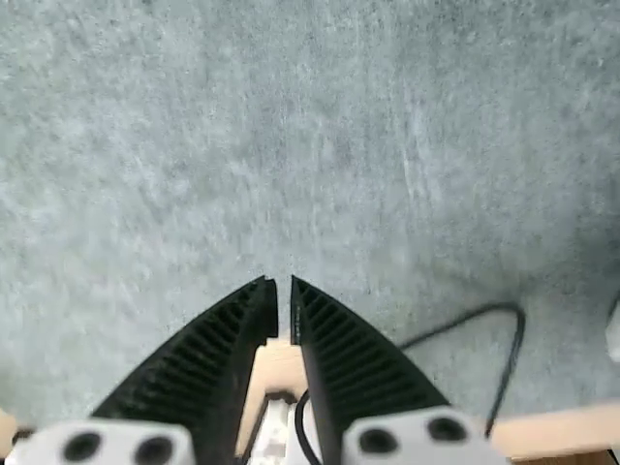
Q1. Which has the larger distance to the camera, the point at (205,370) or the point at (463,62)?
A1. The point at (463,62).

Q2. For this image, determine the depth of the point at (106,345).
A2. About 26.2 cm.

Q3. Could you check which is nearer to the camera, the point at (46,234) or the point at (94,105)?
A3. The point at (94,105).

